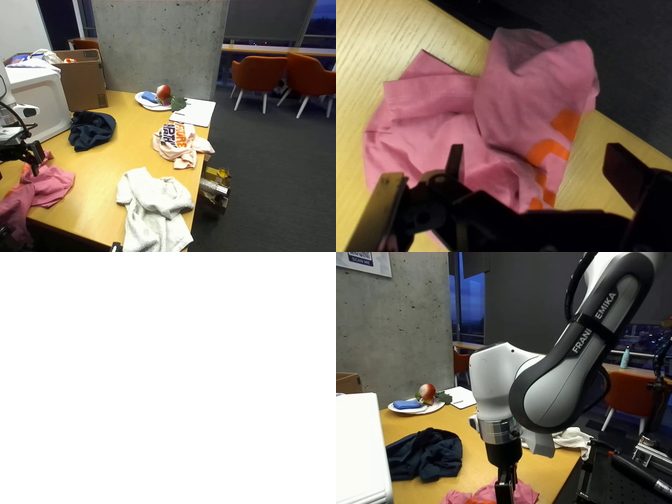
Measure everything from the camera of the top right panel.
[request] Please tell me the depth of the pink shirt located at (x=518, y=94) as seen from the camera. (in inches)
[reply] It's about 8.8 inches away.
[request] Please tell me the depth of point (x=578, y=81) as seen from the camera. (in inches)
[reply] It's about 9.0 inches away.
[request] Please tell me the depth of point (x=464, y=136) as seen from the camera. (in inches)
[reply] It's about 9.2 inches away.
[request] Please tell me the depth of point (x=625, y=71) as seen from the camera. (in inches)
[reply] It's about 40.9 inches away.
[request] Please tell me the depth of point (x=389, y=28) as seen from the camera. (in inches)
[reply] It's about 8.7 inches away.
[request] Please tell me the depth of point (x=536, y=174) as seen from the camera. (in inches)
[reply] It's about 9.5 inches away.
